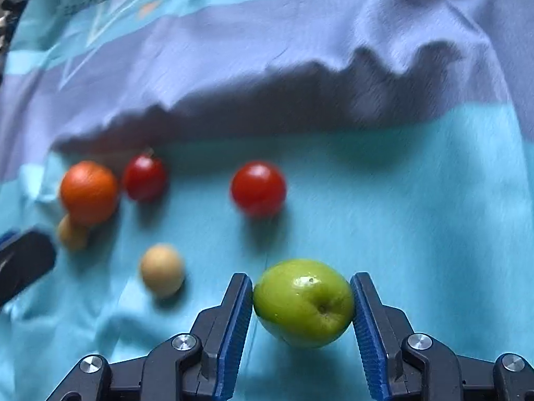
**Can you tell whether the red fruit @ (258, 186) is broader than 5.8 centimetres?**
nope

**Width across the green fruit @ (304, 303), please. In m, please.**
0.037 metres

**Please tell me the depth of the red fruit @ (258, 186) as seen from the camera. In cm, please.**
14.9 centimetres

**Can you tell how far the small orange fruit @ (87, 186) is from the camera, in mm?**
167 millimetres

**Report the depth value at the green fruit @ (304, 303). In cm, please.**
10.5 centimetres

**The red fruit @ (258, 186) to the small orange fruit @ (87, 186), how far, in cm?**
11.3 centimetres

